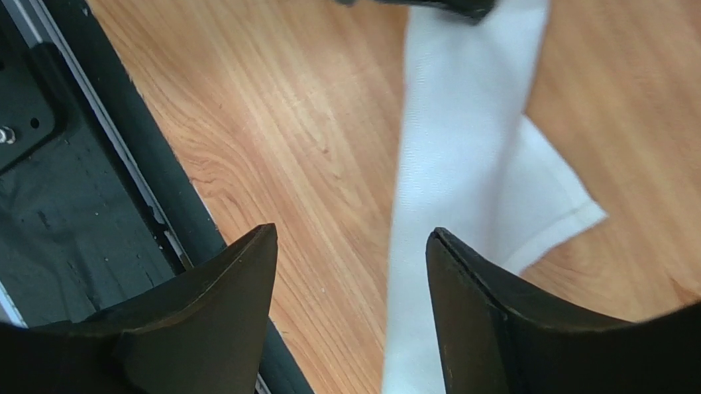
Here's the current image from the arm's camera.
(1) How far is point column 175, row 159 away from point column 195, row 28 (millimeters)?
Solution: 80
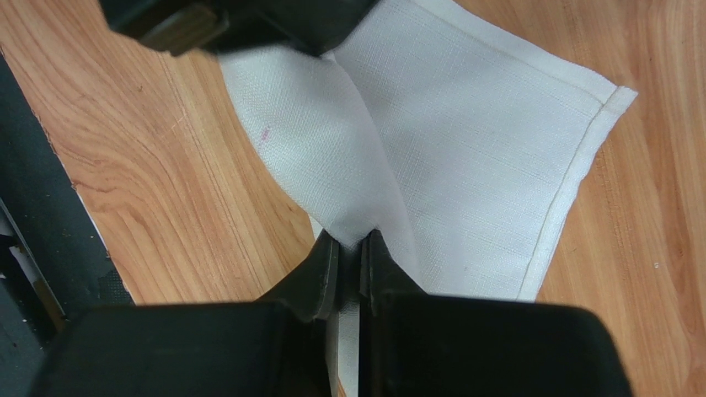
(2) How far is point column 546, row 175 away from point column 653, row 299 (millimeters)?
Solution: 102
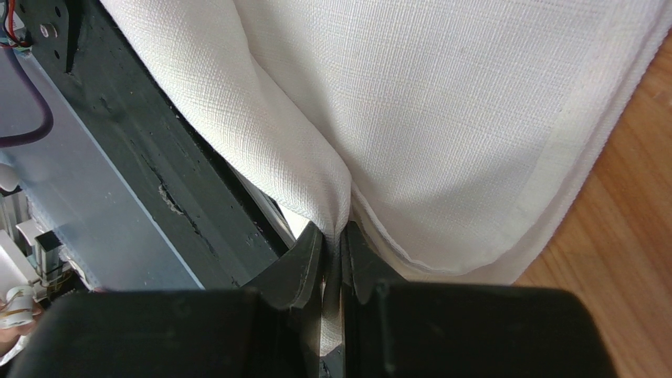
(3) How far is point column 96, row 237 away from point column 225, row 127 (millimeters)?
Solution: 399
